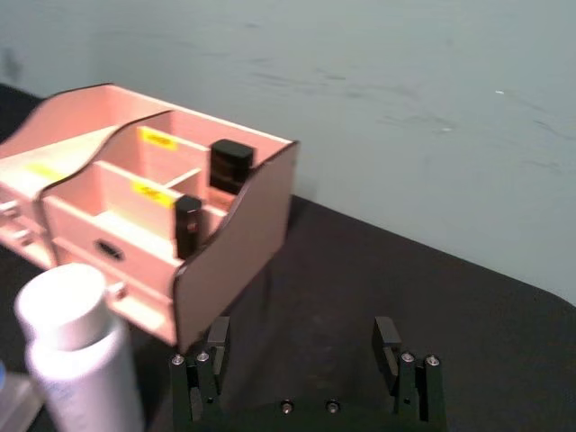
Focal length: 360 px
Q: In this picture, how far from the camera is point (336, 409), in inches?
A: Approx. 4.2 in
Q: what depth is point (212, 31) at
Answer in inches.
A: Approx. 19.9 in
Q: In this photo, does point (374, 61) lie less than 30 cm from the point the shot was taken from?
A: Nope
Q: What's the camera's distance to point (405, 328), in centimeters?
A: Approx. 35.9 cm
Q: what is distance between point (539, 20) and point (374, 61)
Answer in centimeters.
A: Approx. 16.1 cm
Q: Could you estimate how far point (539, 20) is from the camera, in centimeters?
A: Approx. 33.8 cm
